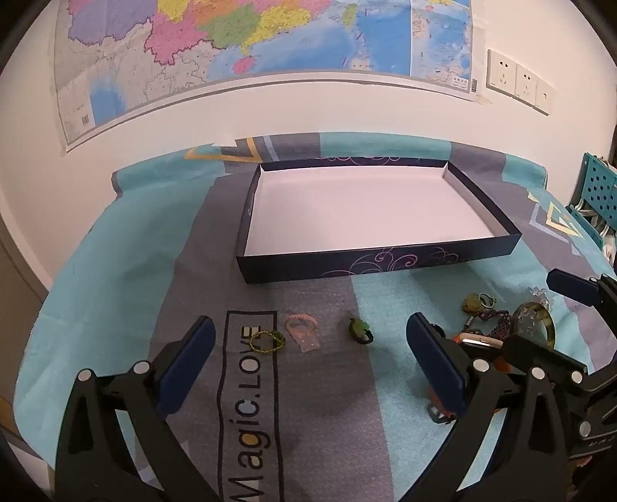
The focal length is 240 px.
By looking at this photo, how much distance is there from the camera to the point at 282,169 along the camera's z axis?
316 mm

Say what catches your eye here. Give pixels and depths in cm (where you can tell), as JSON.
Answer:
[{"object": "worktop", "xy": [127, 270], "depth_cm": 20.7}, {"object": "yellow-green bracelet", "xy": [267, 341]}, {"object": "pink hair tie", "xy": [302, 323]}, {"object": "green ring", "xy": [359, 329]}]

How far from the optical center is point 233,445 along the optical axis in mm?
102

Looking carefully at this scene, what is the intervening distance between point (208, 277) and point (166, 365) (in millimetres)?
144

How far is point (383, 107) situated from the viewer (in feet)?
1.12

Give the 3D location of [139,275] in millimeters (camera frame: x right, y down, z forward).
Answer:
(-181, 28, 202)

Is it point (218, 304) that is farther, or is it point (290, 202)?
point (290, 202)

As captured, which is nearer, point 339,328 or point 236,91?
point 339,328

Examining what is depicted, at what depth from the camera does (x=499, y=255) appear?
204mm

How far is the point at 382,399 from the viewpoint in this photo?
4.85 inches

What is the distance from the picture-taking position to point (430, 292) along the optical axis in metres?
0.18

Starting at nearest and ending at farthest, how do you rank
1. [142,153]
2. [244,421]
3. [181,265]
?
[244,421] < [181,265] < [142,153]

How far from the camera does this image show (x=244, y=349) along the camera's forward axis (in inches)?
6.00

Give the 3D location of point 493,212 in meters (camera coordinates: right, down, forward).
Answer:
(0.232, -0.046, 0.232)

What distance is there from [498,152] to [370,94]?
1.056 ft

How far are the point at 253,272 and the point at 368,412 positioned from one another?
13.5 cm

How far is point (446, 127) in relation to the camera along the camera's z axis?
35.6 centimetres

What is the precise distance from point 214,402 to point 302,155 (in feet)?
1.20
